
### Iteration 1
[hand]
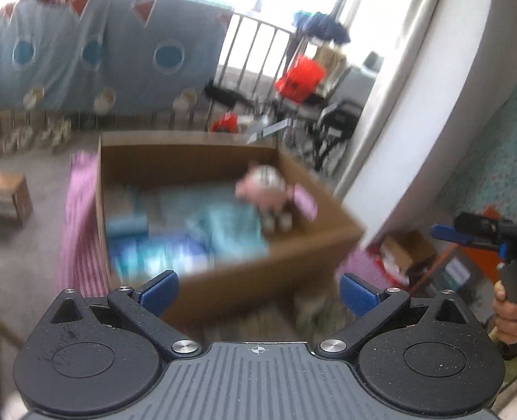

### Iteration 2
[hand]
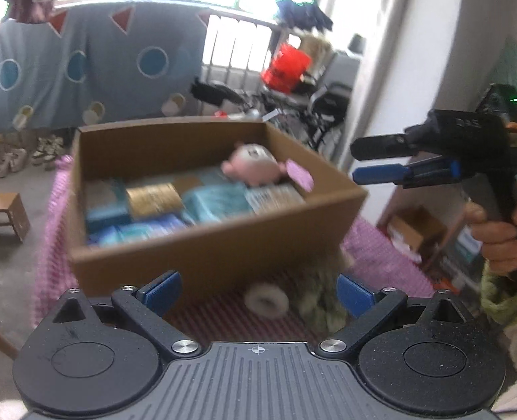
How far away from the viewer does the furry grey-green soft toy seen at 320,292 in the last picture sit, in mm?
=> The z-distance from the camera to the furry grey-green soft toy seen at 320,292 in the last picture is 299 millimeters.

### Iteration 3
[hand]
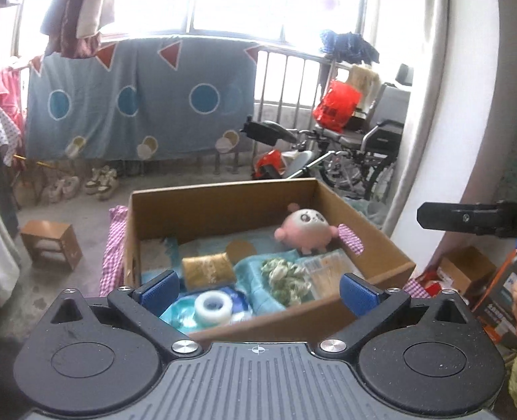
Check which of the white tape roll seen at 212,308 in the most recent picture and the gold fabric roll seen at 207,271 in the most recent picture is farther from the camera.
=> Measured from the camera, the farther of the white tape roll seen at 212,308 in the most recent picture and the gold fabric roll seen at 207,271 in the most recent picture is the gold fabric roll.
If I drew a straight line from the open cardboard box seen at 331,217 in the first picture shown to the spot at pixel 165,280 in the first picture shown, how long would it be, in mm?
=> A string stretched from the open cardboard box seen at 331,217 in the first picture shown to the spot at pixel 165,280 in the first picture shown would measure 345 millimeters.
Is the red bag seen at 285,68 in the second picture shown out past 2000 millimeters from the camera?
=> no
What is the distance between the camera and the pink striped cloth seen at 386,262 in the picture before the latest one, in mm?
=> The distance from the camera to the pink striped cloth seen at 386,262 in the picture before the latest one is 415 millimeters.
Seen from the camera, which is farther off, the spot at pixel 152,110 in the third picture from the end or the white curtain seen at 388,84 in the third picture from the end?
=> Depth comparison of the spot at pixel 152,110 in the third picture from the end and the white curtain seen at 388,84 in the third picture from the end: the farther is the spot at pixel 152,110 in the third picture from the end.
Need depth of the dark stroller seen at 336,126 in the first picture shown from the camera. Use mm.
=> By my estimate, the dark stroller seen at 336,126 in the first picture shown is 1309 millimeters from the camera.
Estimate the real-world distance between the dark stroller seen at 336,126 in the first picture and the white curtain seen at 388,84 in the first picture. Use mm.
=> The distance from the dark stroller seen at 336,126 in the first picture to the white curtain seen at 388,84 in the first picture is 416 millimeters.
